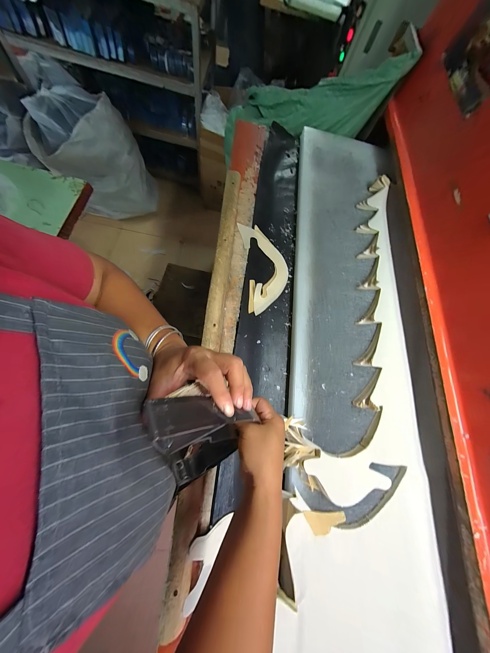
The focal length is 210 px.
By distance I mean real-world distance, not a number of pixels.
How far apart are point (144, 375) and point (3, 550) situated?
0.138 m

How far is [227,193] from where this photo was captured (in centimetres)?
56.9

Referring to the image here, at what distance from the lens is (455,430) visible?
0.389 meters

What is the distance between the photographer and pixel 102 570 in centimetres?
14.6

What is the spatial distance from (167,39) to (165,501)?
1.866 metres

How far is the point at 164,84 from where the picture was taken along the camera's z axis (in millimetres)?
1137

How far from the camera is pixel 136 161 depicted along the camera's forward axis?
1.325m

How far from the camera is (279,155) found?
2.361 ft

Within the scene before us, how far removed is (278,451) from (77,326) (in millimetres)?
262

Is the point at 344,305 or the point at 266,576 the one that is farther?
the point at 344,305

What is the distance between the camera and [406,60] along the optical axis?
24.02 inches

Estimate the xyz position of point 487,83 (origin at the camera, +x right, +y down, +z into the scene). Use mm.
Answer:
(515, -515, 437)

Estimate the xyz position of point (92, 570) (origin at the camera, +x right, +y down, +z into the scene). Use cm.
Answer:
(-10.5, 16.8, 14.2)

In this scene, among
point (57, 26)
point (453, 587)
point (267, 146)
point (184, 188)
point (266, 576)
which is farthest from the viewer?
point (184, 188)

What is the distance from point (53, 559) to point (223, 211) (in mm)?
624

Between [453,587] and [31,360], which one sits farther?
[453,587]

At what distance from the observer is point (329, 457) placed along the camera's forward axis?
416 millimetres

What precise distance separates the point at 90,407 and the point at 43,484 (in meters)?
0.054

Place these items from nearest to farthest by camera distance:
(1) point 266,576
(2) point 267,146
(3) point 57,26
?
1. (1) point 266,576
2. (2) point 267,146
3. (3) point 57,26

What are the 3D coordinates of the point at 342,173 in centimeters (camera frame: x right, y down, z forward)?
(32.0, -50.3, 67.9)

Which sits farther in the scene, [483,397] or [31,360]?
[483,397]

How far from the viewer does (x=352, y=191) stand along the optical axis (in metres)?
0.668

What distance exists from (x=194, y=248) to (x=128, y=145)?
703 mm
